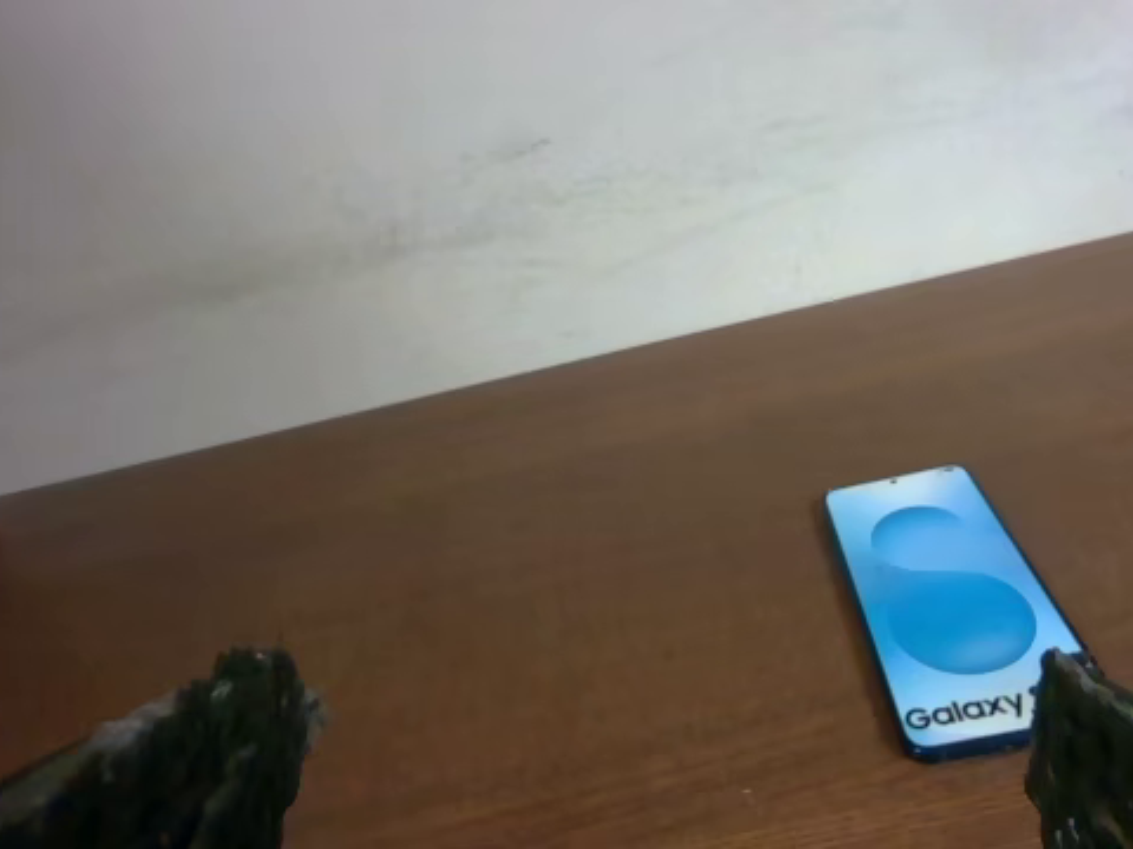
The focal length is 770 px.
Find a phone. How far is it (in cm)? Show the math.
Pixel: (961, 614)
Opposite edges: (869, 637), (1039, 582)
Size in pixels = √((1039 − 869)² + (637 − 582)²) = 179 px
Physical size ≈ 7.5 cm
Depth = focal length × physical size / size in pixels = 770 × 7.5 / 179 = 32.3 cm
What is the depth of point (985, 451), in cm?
41.1
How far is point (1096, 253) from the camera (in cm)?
60.2
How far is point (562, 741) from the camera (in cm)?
30.7
